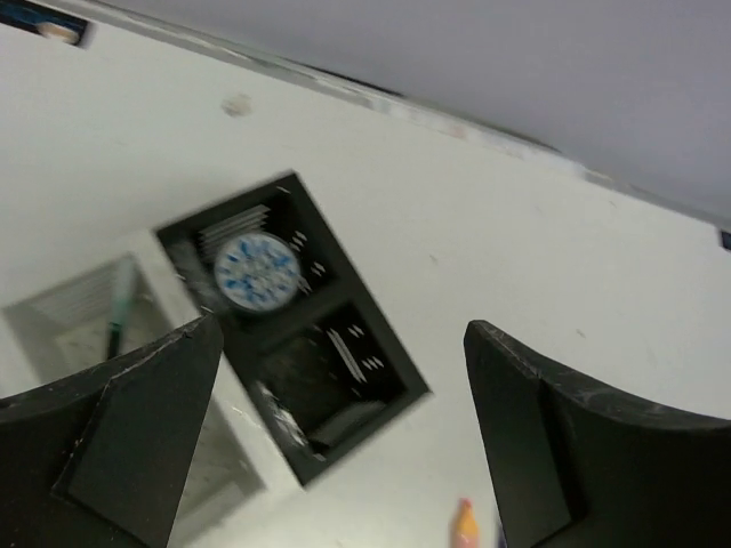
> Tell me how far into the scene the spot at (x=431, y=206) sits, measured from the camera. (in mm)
514 millimetres
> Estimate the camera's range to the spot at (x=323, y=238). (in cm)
31.8 centimetres
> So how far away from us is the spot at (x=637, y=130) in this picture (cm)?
56.6 centimetres
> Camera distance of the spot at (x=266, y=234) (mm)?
342 millimetres
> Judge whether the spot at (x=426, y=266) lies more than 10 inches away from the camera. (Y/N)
Y
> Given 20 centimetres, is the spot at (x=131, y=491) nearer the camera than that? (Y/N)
Y
